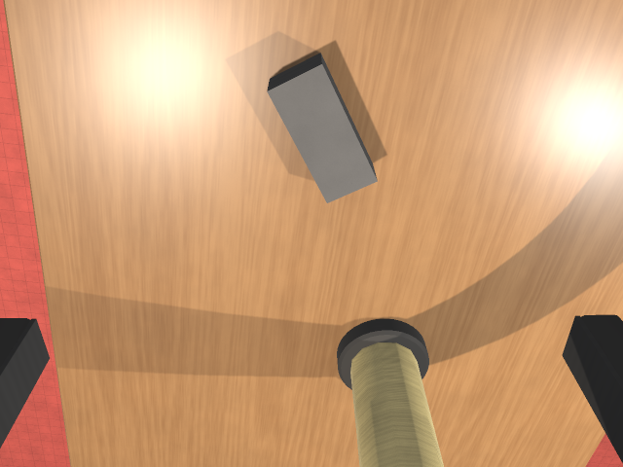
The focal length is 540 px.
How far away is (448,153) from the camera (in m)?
0.441

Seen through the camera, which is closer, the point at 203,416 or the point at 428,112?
the point at 428,112

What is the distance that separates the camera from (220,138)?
43.2cm

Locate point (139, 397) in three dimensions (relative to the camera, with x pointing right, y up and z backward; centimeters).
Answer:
(-18.3, -17.5, -57.8)

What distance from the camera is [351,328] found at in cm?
53.3

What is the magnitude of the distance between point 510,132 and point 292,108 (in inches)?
7.01

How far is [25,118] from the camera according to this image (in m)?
0.421

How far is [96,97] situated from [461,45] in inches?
10.86

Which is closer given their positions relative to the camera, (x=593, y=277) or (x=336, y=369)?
(x=593, y=277)

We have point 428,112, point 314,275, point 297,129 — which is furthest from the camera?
point 314,275

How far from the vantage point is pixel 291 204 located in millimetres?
463

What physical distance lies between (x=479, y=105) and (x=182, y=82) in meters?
0.227

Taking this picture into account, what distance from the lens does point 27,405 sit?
1809mm

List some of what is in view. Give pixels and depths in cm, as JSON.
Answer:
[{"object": "block", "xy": [321, 127], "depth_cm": 39.3}]

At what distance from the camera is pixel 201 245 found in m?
0.483

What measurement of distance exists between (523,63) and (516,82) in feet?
0.046

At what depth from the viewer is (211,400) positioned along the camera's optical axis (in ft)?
1.909

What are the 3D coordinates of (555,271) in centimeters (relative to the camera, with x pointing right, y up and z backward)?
(22.4, -3.5, -50.2)
